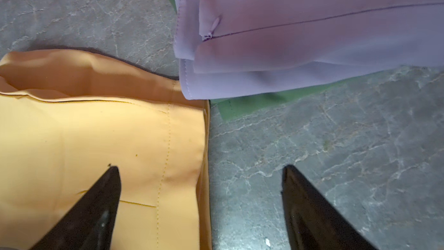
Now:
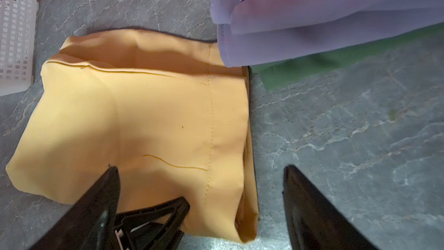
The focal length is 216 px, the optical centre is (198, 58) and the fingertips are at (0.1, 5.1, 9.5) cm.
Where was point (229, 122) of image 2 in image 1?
[184, 153]
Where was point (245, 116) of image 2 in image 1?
[201, 147]
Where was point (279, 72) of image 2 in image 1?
[236, 104]
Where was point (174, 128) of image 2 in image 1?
[127, 157]
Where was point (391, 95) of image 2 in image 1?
[325, 129]
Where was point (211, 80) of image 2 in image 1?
[170, 109]
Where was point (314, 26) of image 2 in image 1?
[268, 71]
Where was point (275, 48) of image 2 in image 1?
[233, 85]
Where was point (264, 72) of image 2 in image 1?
[222, 104]
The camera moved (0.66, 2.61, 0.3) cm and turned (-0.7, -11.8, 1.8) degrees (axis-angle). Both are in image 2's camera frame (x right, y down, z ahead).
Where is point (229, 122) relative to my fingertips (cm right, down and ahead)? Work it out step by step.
In image 1: (184, 153)
Lens distortion: small, but non-square pixels can throw off triangulation
Depth ≈ 21.0 cm
Right of the camera ≈ 3.0 cm
Down from the camera ≈ 5.8 cm
From the fingertips = (right, down, depth) - fingertips = (3.0, 5.8, 21.0) - (0.1, 5.1, 9.5) = (2.9, 0.7, 11.5) cm
Between the fingers? no
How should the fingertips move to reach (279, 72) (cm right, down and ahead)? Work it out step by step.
In image 1: (236, 104)
Lens distortion: small, but non-square pixels can throw off triangulation
Depth ≈ 19.8 cm
Right of the camera = (x - centre x) * depth / focal length = (279 - 198) * 19.8 / 216 = 7.4 cm
Down from the camera = (y - centre y) * depth / focal length = (72 - 58) * 19.8 / 216 = 1.3 cm
From the fingertips = (right, down, depth) - fingertips = (7.4, 1.3, 19.8) - (0.1, 5.1, 9.5) = (7.3, -3.8, 10.3) cm
Between the fingers? no
